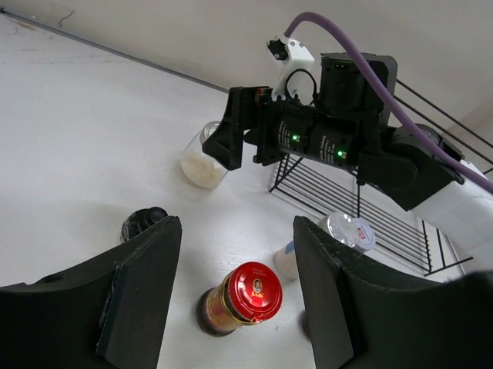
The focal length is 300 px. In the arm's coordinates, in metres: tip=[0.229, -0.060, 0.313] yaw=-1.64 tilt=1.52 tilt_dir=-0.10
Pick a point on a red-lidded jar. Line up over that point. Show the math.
Red-lidded jar: pixel (247, 299)
Spot straight below the gripper: (139, 332)
Gap right in the image ≈ 0.089 m
Gap up in the image ≈ 0.018 m
Image right, in the arm's axes = (cos(yaw), sin(yaw)) = (cos(-1.64), sin(-1.64)) = (-0.069, -0.998)
Image up, in the arm's axes = (-sin(yaw), cos(yaw)) = (0.998, -0.069)
Move = gap right · image right + gap up · image up = 0.089 · (-0.069, -0.998) + 0.018 · (0.998, -0.069) = (0.012, -0.090) m
Target = tip + move = (0.229, -0.060) + (0.012, -0.090) = (0.241, -0.150) m
Length of the move = √(0.012² + (-0.090)²) = 0.091 m
Already lined up (within 0.02 m)? 0.091 ≥ 0.02, so no
